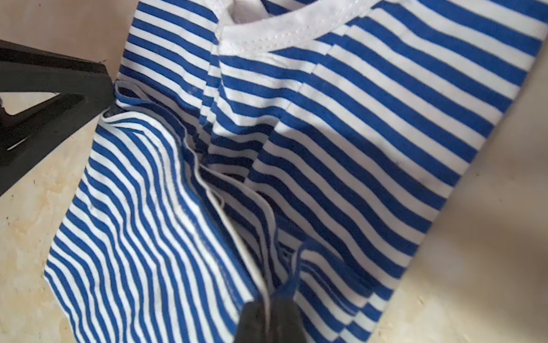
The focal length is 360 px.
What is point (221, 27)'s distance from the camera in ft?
0.543

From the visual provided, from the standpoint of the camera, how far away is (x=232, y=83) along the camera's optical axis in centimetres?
16.3

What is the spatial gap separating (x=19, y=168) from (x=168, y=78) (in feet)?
0.284

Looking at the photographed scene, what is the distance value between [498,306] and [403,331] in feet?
0.111

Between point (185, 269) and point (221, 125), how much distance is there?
0.208ft

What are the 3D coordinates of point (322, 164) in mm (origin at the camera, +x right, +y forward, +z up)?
(20, 147, 3)

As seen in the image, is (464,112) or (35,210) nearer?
(464,112)

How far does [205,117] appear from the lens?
0.593 ft

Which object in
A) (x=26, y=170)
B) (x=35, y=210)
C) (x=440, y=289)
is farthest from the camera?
(x=35, y=210)

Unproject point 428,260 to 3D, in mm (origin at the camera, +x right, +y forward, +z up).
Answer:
(57, 138, -30)

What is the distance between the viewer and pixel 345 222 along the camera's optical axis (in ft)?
0.475

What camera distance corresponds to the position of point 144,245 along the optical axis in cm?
18.1

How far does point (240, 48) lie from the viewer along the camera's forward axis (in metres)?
0.157

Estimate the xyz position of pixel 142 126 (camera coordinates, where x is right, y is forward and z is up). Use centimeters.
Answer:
(-7.0, 18.5, 2.3)

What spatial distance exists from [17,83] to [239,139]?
0.111 metres

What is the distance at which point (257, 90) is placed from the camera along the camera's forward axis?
159 mm

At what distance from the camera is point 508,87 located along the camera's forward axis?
0.383 ft

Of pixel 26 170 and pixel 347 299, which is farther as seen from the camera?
pixel 26 170

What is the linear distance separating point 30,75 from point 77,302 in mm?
136

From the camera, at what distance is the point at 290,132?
6.00 inches

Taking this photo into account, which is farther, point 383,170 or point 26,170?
point 26,170

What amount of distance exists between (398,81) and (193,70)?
106 millimetres

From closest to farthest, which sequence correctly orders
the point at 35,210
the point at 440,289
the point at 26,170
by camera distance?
the point at 440,289 < the point at 26,170 < the point at 35,210
